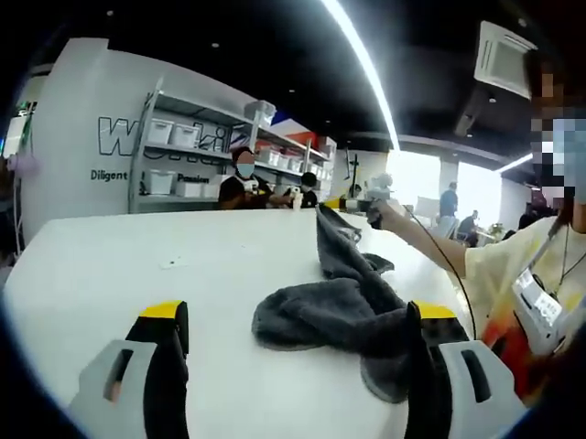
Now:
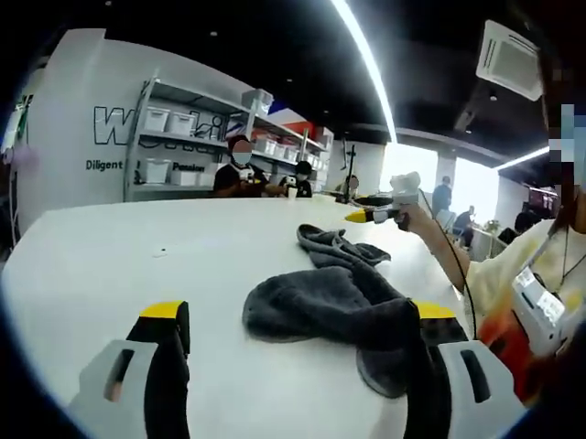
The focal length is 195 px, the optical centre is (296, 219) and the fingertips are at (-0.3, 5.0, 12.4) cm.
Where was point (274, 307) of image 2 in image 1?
[282, 318]
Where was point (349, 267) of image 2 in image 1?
[356, 277]
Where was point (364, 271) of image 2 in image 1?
[372, 280]
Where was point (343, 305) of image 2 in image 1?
[349, 315]
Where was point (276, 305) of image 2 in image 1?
[283, 315]
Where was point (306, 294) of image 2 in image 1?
[311, 306]
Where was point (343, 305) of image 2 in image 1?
[348, 316]
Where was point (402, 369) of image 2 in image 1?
[404, 375]
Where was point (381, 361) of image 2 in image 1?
[384, 368]
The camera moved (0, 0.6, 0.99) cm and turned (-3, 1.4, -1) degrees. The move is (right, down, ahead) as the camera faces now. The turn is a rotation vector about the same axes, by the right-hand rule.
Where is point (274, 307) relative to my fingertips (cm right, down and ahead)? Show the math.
Match in image 1: (282, 318)
Lens distortion: small
With the camera's turn undone = (282, 318) rotated by (3, -1.4, 1) degrees = (276, 305)
Parallax in x = 276 − 274 = 2 px, too small to triangulate
Estimated depth ≈ 21.3 cm
Right of the camera ≈ -2.6 cm
Down from the camera ≈ 10.5 cm
Offset = (right, down, depth) − fingertips = (-2.6, 10.5, 21.3) − (-0.3, 5.0, 12.4) = (-2.3, 5.5, 8.9) cm
Would closing now pinch that exact spot? no
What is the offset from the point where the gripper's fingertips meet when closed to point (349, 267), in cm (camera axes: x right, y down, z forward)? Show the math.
Match in image 1: (356, 277)
Lens distortion: small
With the camera's turn undone = (356, 277) rotated by (3, -1.4, 1) degrees = (349, 267)
Parallax in x = 349 − 349 = 0 px, too small to triangulate
Estimated depth ≈ 32.3 cm
Right of the camera ≈ 9.2 cm
Down from the camera ≈ 8.4 cm
Offset = (right, down, depth) − fingertips = (9.2, 8.4, 32.3) − (-0.3, 5.0, 12.4) = (9.5, 3.4, 19.9) cm
Would closing now pinch that exact spot? no
